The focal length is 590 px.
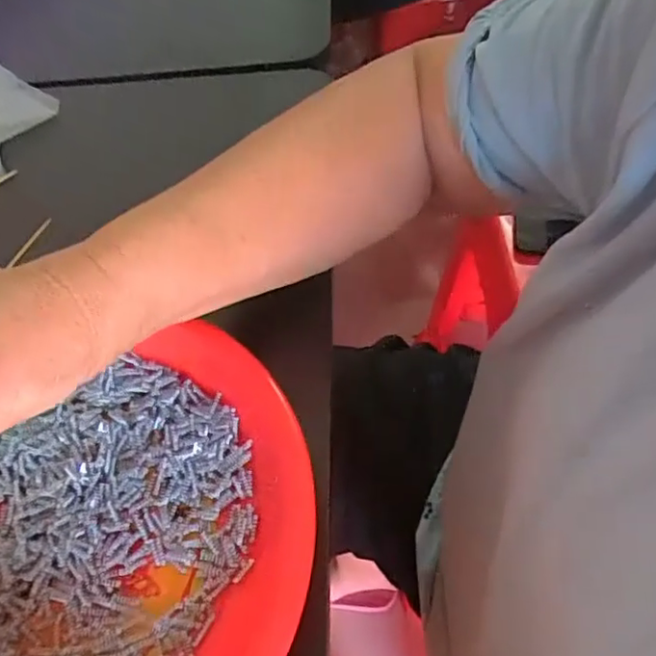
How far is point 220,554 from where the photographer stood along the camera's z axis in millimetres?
254

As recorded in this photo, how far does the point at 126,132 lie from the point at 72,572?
341 millimetres

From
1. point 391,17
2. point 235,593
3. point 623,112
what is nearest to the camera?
point 623,112

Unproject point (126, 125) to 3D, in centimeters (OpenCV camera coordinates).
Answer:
(-16.0, -16.0, 46.2)

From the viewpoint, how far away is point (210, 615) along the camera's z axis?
0.793 ft

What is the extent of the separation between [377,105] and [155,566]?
249mm

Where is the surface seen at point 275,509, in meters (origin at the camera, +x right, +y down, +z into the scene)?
(-0.023, 0.079, 0.258)

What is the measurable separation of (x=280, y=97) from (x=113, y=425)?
1.036 ft

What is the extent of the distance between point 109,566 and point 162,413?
0.237 feet

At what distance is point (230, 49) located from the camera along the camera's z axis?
921 millimetres

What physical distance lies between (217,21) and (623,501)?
0.865m

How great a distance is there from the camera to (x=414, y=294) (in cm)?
125.8

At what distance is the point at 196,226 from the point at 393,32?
1105 mm

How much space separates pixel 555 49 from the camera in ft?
0.770

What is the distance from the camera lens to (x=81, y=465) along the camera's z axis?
0.899ft

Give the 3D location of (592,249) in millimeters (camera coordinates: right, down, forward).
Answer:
(105, -31, 239)

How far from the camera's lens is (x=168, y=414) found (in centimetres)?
28.9

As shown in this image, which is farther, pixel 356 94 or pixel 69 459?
pixel 356 94

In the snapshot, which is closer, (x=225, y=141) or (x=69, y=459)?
(x=69, y=459)

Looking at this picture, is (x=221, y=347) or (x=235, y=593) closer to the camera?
(x=235, y=593)

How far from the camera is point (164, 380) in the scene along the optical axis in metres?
0.299

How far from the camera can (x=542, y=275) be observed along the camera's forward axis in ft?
0.882

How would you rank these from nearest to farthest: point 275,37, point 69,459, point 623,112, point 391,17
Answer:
point 623,112 → point 69,459 → point 275,37 → point 391,17
